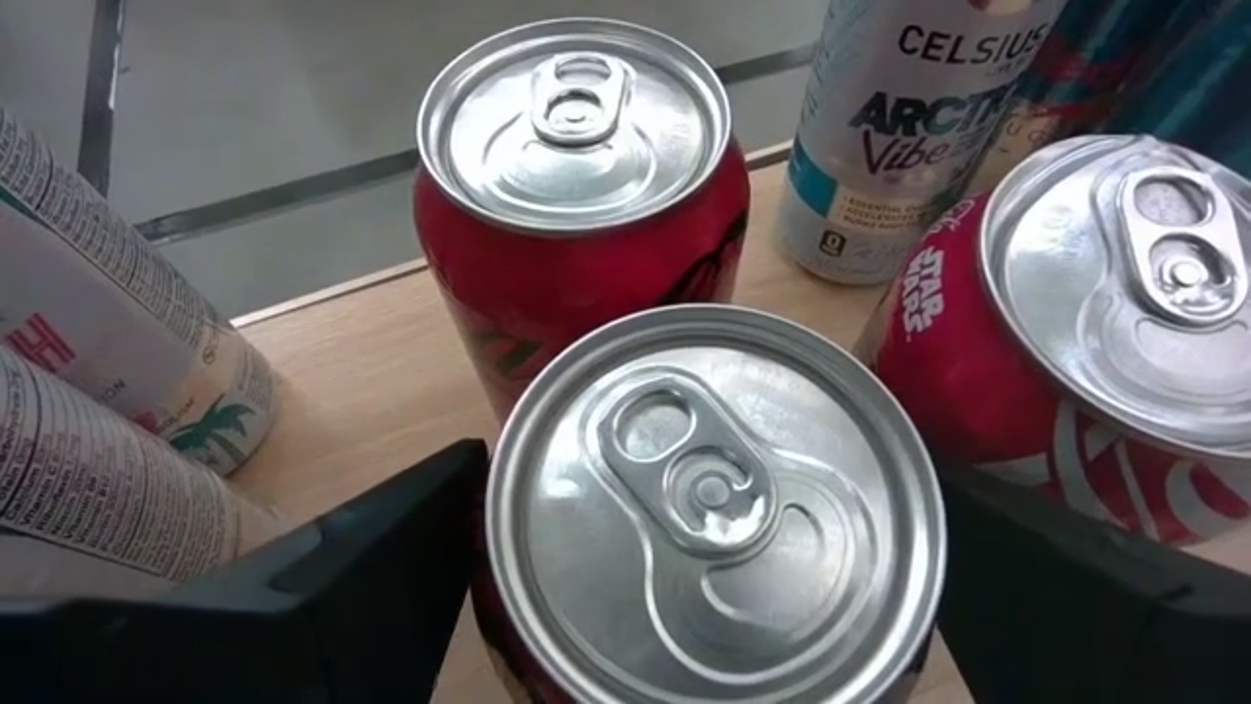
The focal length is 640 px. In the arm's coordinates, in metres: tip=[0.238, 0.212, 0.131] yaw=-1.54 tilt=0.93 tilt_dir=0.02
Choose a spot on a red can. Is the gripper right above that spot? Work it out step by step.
Red can: at (714, 487)
Where the gripper would land: (689, 468)
Gap right in the picture: about 0.000 m
Gap up in the picture: about -0.016 m
Picture right, in the arm's axes = (cos(yaw), sin(yaw)) = (cos(-1.54), sin(-1.54)) = (0.031, -1.000)
Picture up, in the arm's axes = (-sin(yaw), cos(yaw)) = (1.000, 0.031)
Move = gap right * picture right + gap up * picture up = 0.000 * (0.031, -1.000) + (-0.016) * (1.000, 0.031) = (-0.016, 0.000) m
New position = tip + move = (0.238, 0.212) + (-0.016, 0.000) = (0.222, 0.212) m
Distance to move = sqrt((-0.016)^2 + 0.000^2) = 0.016 m
Lined up (within 0.02 m)? 0.016 < 0.02, so yes
